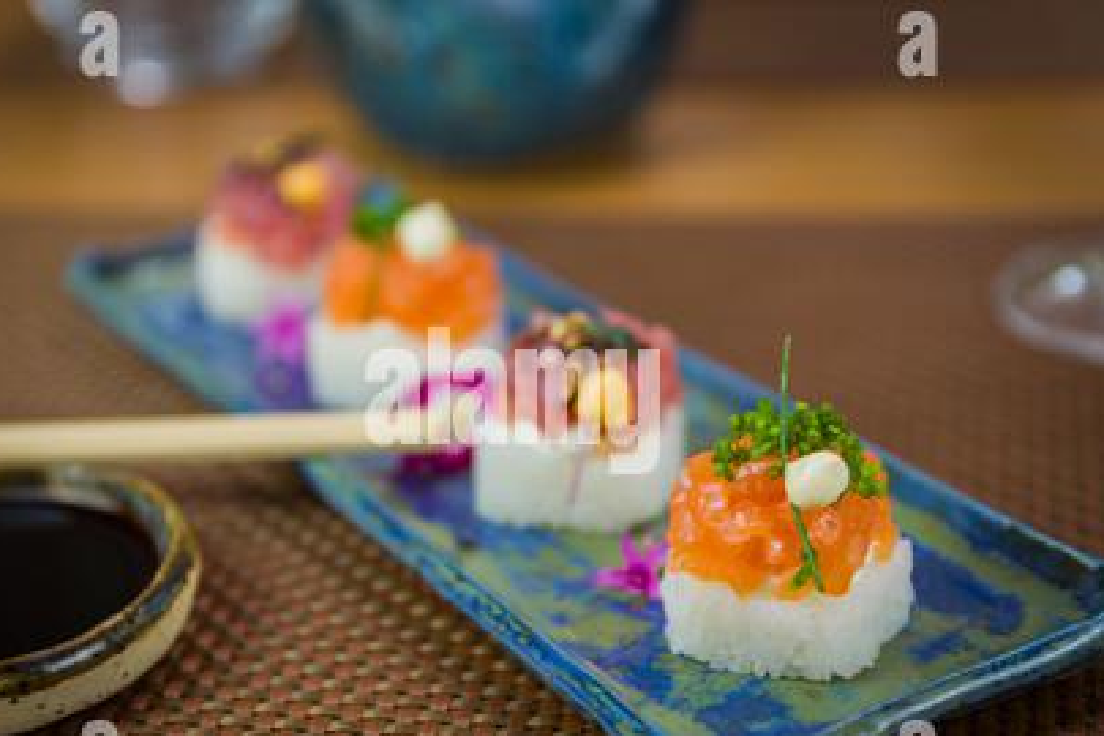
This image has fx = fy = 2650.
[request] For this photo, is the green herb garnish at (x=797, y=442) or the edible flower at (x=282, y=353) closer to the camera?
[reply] the green herb garnish
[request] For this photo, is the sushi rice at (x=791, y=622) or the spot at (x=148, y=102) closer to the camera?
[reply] the sushi rice at (x=791, y=622)
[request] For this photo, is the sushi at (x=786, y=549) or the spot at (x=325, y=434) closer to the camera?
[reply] the sushi at (x=786, y=549)
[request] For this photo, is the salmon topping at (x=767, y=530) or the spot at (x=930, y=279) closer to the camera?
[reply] the salmon topping at (x=767, y=530)
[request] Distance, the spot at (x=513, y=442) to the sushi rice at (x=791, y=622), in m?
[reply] ~0.079 metres
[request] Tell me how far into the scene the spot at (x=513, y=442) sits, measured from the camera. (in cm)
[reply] ~47.8 centimetres
